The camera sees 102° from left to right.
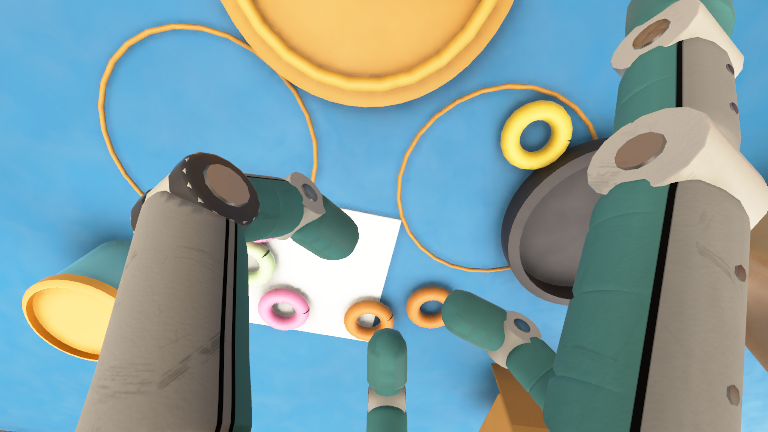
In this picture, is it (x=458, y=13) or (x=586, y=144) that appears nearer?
(x=458, y=13)

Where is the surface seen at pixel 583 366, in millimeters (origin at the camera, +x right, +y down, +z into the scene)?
(25, 19, 40)

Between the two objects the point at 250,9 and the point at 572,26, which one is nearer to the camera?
the point at 250,9

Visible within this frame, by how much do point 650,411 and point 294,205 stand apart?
0.079 m

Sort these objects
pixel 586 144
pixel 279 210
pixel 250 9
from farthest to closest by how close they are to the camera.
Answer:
pixel 586 144 > pixel 250 9 > pixel 279 210

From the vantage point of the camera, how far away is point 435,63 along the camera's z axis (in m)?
0.231

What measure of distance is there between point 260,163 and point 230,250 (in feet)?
0.855

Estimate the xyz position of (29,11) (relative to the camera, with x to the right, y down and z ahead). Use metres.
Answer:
(-0.273, -0.158, 0.241)

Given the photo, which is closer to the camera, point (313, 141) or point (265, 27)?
point (265, 27)

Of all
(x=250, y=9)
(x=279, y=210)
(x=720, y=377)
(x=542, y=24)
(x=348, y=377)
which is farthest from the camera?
(x=348, y=377)

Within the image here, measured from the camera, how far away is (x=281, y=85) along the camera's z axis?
0.863 ft

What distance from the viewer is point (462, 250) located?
1.103 feet

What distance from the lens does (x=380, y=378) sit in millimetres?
135

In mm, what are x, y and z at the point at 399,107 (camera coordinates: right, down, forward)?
(13, -94, 270)

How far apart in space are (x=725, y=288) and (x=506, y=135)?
9.80 inches

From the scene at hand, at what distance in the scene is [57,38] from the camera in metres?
0.249

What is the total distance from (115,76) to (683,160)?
0.361 m

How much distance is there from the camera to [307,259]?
0.341 meters

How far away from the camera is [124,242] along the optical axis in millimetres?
333

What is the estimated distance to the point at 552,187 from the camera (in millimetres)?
272

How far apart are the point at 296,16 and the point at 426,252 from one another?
0.239 metres

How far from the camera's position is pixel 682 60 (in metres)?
0.056
